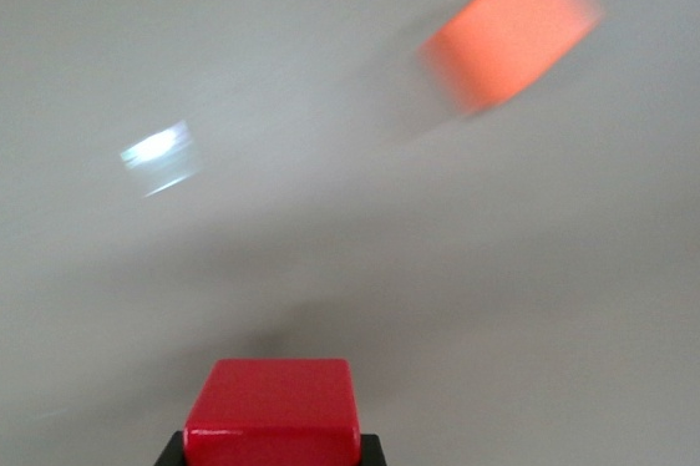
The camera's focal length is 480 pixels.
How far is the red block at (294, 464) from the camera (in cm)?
13.8
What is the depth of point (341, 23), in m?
0.26
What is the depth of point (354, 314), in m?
0.30
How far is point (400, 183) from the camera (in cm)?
28.7
